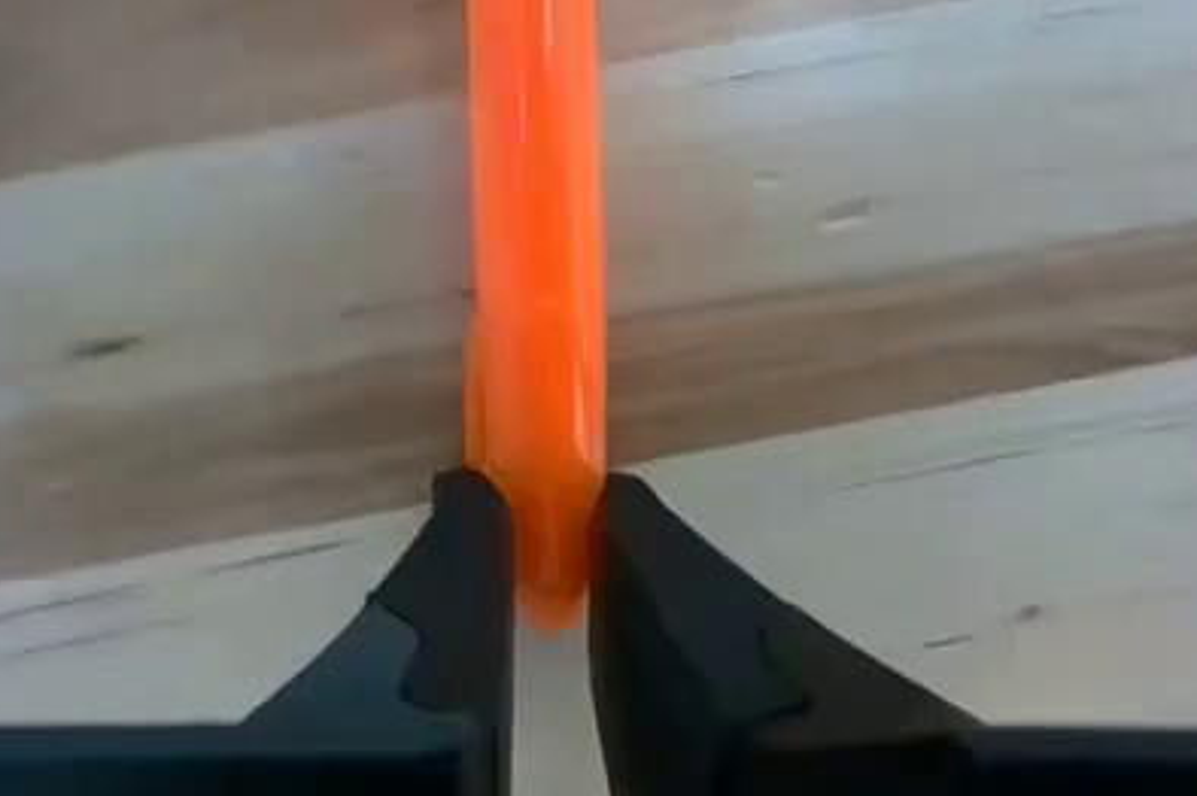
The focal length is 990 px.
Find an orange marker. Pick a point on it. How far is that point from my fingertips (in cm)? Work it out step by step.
Where the fingertips would meet: pixel (561, 532), depth ≈ 11.0 cm
Orange marker: pixel (527, 199), depth ≈ 8.1 cm
Ahead = object depth - fingertip depth = 8.1 - 11.0 = -2.9 cm
Right of the fingertips ≈ -0.5 cm
Down from the fingertips ≈ -3.2 cm
Total distance = sqrt(ahead^2 + right^2 + down^2) = sqrt((-2.9)^2 + (-0.5)^2 + (-3.2)^2) = 4.3 cm
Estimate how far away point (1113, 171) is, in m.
0.084
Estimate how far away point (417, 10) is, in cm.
8.0
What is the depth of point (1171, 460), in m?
0.094
